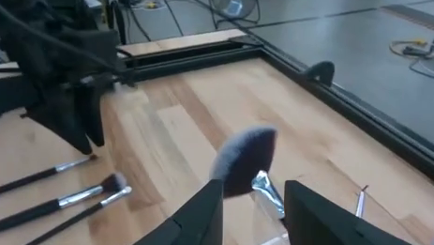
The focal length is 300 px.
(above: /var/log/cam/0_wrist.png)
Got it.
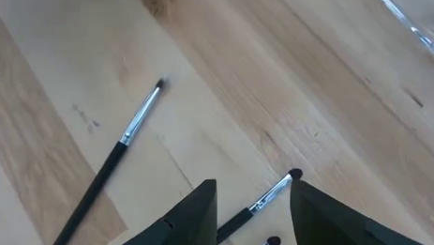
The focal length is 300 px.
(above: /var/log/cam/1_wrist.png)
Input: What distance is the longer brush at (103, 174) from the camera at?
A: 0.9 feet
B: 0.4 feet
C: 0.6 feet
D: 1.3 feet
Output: C: 0.6 feet
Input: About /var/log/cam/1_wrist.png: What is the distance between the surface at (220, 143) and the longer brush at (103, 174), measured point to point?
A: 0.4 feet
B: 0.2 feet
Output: B: 0.2 feet
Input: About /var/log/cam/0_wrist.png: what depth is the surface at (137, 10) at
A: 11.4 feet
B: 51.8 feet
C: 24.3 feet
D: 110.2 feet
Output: A: 11.4 feet
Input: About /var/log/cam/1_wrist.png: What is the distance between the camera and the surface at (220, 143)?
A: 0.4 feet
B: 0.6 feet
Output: B: 0.6 feet
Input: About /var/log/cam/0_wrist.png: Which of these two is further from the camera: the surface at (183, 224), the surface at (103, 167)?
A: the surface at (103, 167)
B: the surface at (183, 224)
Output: A: the surface at (103, 167)
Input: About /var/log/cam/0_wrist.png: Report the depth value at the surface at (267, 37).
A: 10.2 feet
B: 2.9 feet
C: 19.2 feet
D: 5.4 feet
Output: A: 10.2 feet
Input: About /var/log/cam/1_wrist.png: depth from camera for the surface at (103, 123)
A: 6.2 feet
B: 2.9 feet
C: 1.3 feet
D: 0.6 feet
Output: D: 0.6 feet
